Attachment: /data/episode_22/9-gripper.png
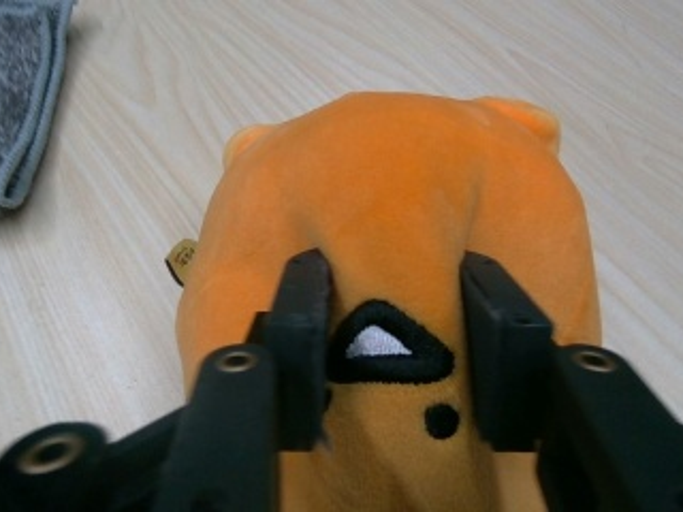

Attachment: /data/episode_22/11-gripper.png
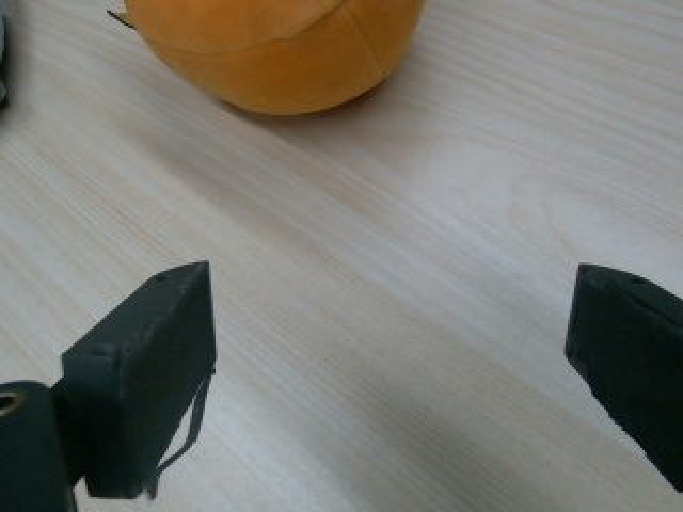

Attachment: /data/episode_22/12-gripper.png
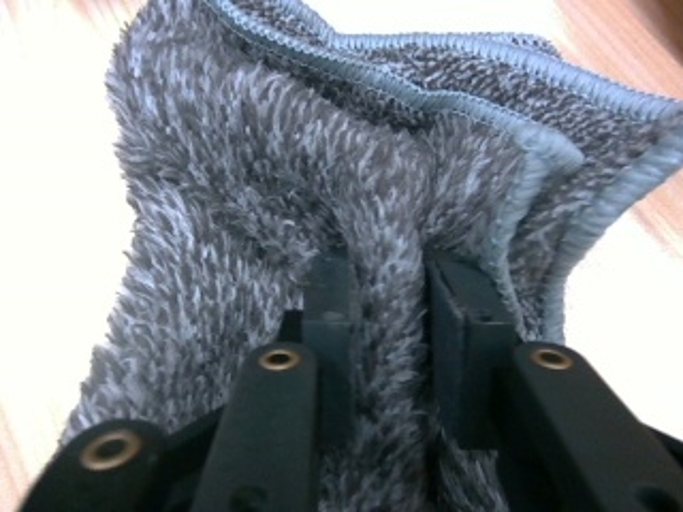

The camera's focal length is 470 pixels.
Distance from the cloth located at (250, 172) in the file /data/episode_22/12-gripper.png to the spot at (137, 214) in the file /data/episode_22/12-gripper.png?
Measured in 3D, the distance from the spot at (137, 214) in the file /data/episode_22/12-gripper.png to the cloth located at (250, 172) in the file /data/episode_22/12-gripper.png is 0.029 m.
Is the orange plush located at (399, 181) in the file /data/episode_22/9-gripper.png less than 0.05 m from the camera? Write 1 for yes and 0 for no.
0
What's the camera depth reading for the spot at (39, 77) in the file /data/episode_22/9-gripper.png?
The depth at the spot at (39, 77) in the file /data/episode_22/9-gripper.png is 0.246 m.
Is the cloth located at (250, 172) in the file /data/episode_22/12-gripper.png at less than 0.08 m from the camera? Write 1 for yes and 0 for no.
0
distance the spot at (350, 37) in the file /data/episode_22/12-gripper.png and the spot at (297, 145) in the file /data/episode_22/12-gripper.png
The segment joining the spot at (350, 37) in the file /data/episode_22/12-gripper.png and the spot at (297, 145) in the file /data/episode_22/12-gripper.png has a length of 0.041 m.
